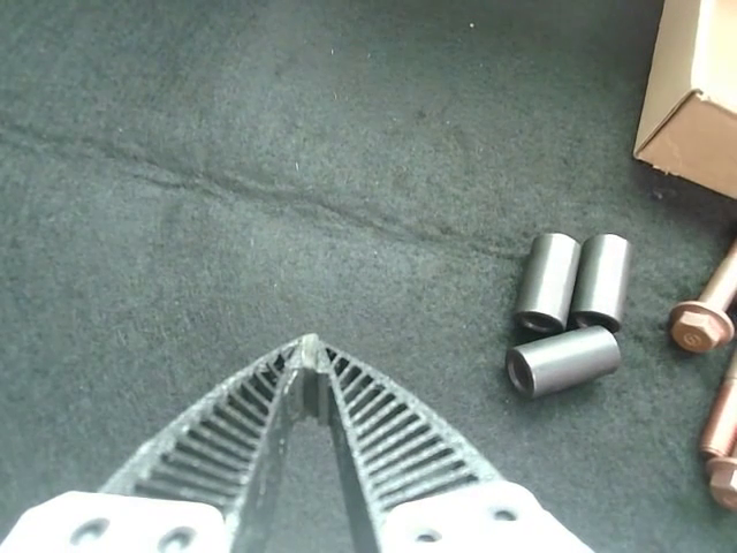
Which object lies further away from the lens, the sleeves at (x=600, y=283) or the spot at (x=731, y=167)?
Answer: spot at (x=731, y=167)
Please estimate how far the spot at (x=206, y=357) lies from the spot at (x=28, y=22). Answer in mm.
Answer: 167
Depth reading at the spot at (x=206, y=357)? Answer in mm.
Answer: 174
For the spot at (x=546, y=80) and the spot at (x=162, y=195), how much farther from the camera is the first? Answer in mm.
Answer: 55
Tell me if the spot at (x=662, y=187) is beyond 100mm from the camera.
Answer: yes
